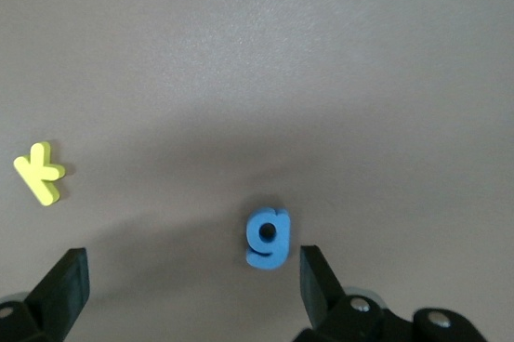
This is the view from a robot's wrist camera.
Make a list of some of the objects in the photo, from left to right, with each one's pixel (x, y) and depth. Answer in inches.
yellow letter k: [36, 170]; 8.2 in
blue letter g: [268, 230]; 8.0 in

